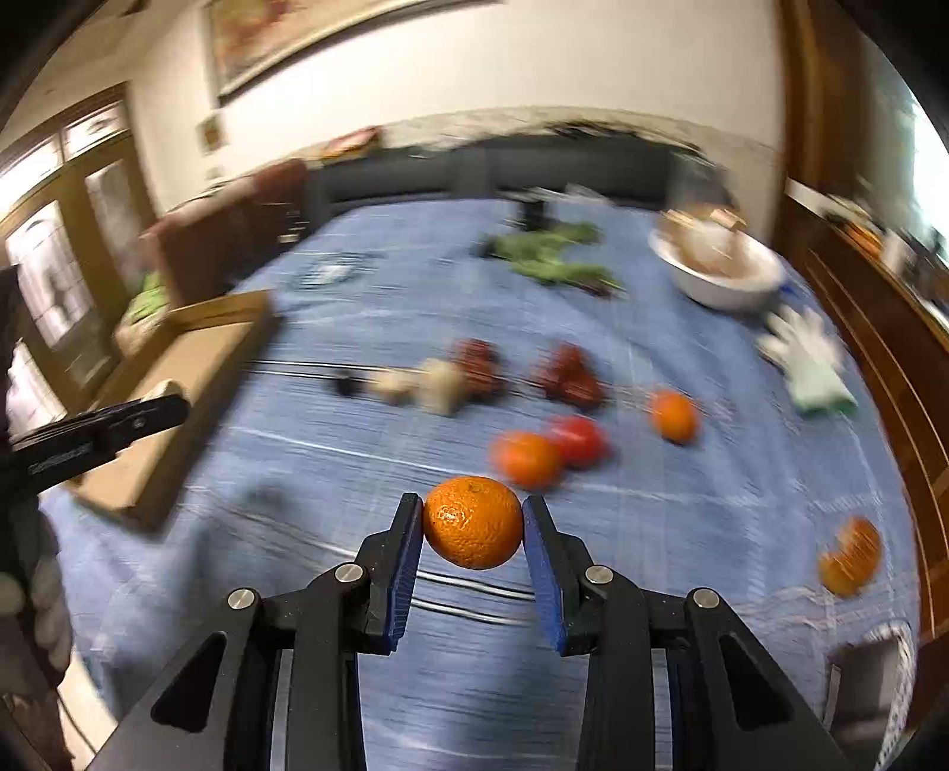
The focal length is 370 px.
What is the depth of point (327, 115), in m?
1.334
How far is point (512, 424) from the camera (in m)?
0.243
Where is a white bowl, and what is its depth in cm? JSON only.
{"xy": [721, 284], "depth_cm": 27.5}
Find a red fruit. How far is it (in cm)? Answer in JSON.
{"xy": [579, 440], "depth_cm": 20.2}
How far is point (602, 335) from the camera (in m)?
0.291
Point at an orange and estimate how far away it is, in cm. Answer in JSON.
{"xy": [473, 522], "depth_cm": 10.4}
